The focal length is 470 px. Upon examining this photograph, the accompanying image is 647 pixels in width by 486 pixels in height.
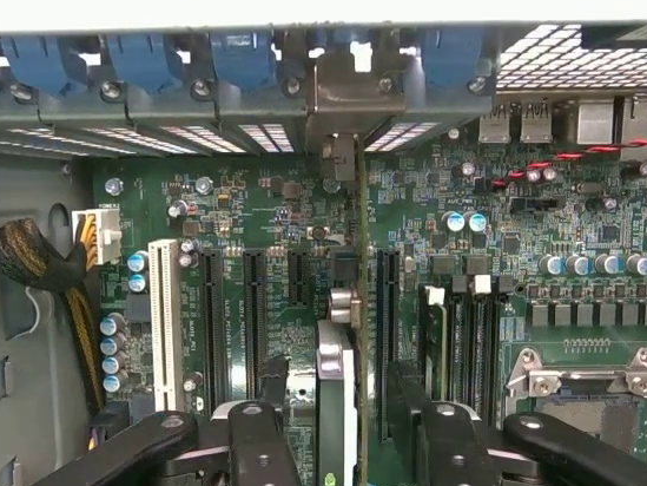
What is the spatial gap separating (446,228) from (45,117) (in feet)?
0.546

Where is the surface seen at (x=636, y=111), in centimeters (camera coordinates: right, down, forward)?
(12.4, -5.2, 18.3)

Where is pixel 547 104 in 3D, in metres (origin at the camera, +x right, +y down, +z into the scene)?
(0.092, -0.057, 0.191)

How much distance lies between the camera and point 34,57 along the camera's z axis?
0.287 ft

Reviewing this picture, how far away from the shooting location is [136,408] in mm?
217

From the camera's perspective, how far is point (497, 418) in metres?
0.224

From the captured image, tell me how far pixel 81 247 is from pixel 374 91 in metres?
0.131

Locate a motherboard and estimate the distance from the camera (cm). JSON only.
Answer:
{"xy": [289, 241], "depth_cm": 21.5}

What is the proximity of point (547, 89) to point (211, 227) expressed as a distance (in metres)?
0.150

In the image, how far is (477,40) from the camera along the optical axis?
87mm

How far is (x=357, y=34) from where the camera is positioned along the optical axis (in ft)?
0.318

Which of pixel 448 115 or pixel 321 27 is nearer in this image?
pixel 321 27

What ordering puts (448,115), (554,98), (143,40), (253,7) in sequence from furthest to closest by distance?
(554,98)
(448,115)
(143,40)
(253,7)

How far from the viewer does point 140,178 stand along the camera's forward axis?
0.690 ft

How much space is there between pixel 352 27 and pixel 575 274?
0.197m

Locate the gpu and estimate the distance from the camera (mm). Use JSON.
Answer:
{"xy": [339, 418], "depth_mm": 146}

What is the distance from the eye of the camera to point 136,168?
0.210 m

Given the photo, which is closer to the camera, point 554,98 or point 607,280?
point 554,98

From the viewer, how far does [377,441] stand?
22.5cm
